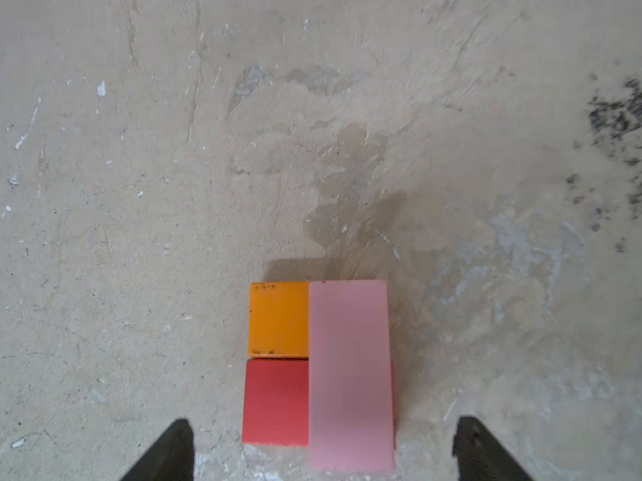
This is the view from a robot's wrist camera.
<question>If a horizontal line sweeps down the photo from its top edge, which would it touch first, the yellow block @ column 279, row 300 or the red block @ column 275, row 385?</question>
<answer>the yellow block</answer>
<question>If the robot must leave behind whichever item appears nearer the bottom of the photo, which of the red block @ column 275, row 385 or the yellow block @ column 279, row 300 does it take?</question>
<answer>the yellow block</answer>
